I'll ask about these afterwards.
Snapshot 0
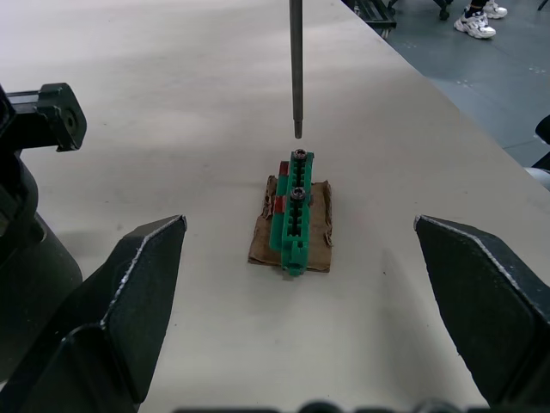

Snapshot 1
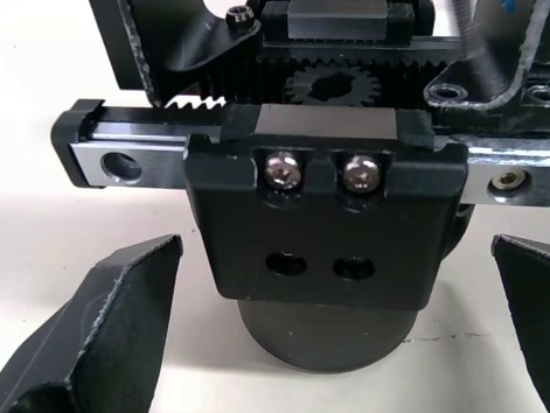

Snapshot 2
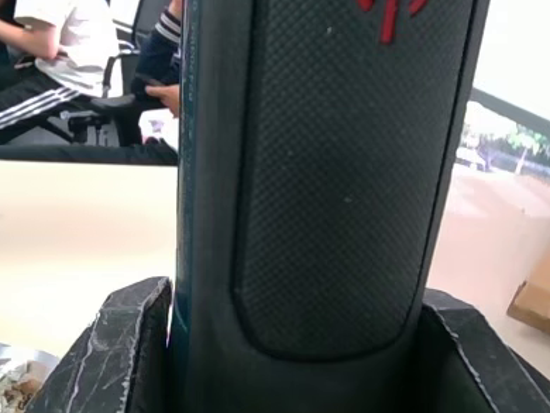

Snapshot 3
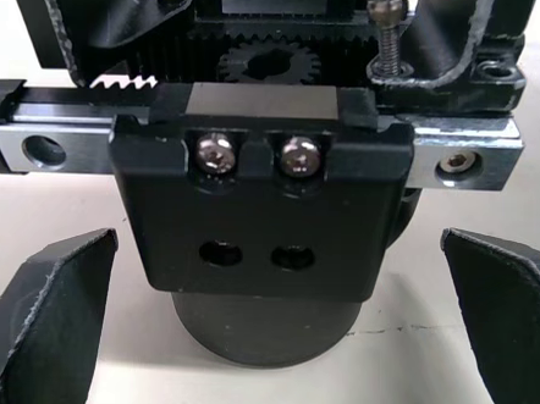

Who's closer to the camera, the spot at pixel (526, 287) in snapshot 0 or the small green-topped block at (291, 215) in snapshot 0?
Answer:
the spot at pixel (526, 287) in snapshot 0
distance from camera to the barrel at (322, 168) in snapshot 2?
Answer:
about 61 mm
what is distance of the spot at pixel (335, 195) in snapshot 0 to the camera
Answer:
about 133 mm
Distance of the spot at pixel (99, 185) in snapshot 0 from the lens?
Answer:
about 139 mm
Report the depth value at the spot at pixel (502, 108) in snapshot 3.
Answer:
about 68 mm
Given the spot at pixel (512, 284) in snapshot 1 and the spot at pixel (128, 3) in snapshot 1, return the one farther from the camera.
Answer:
the spot at pixel (512, 284) in snapshot 1
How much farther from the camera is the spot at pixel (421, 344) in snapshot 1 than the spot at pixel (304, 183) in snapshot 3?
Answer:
42 mm
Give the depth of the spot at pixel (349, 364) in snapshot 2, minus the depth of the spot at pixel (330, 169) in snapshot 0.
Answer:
-73 mm
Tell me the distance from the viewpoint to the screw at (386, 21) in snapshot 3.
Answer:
about 68 mm
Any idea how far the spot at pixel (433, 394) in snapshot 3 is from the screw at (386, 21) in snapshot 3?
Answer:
about 74 mm
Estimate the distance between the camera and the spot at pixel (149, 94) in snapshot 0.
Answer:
about 188 mm
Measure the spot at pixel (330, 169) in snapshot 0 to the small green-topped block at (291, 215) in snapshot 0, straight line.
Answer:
about 40 mm
